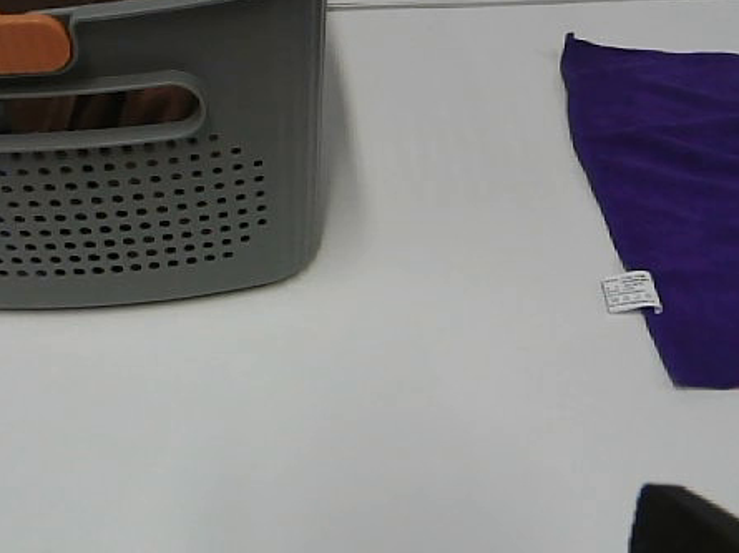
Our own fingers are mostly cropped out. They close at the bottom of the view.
From the end effector fingertips to the white care tag at x=630, y=291 it is 410 mm.
